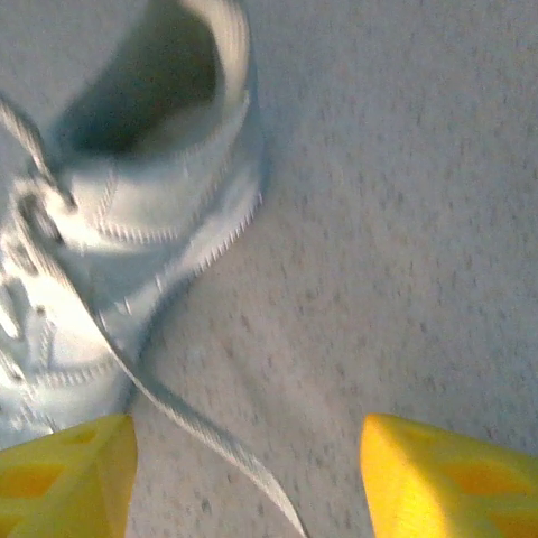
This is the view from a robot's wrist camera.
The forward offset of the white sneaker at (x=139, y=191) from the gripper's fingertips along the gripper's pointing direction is 8.4cm.
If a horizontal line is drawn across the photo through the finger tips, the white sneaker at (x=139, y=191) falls above it.
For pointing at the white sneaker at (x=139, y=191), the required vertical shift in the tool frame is up.
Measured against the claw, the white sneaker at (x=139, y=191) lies left.
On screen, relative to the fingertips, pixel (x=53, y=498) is lower.
